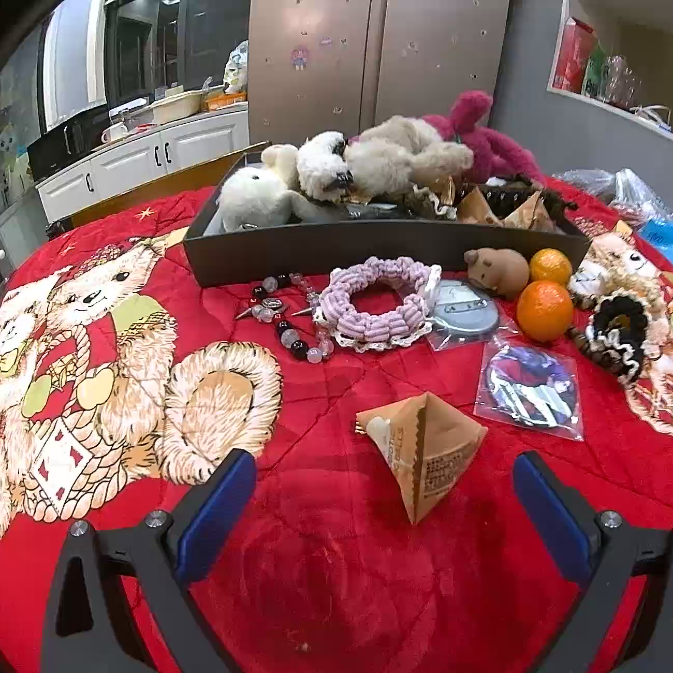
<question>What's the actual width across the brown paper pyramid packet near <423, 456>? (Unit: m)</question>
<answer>The brown paper pyramid packet near <423, 456>: about 0.034 m.</answer>
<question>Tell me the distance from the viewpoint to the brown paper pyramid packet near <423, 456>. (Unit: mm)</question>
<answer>The depth is 100 mm.</answer>
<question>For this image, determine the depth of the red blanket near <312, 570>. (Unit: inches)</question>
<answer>I'd estimate 3.8 in.</answer>
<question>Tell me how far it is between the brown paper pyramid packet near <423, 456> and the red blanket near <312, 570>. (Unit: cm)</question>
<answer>It comes to 6.1 cm.</answer>
